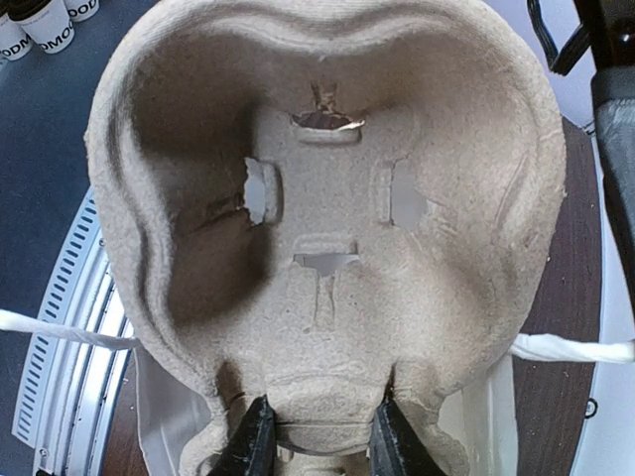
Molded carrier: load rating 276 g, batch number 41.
Query: Distance of pixel (185, 98) from the lens?
Result: about 67 mm
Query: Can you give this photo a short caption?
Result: Gripper at a molded pulp carrier
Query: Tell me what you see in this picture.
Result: My dark gripper fingers are at the edge of a beige molded pulp carrier, above a pale bag with white twisted handles, and some printed paper cups stand in the corner.
Query: I want to know how far the pulp tray at (327, 198) is from the camera.
Result: about 101 mm
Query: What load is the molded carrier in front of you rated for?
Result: 276 g
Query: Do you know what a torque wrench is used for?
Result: It is used to tighten a bolt or nut to a specific torque.
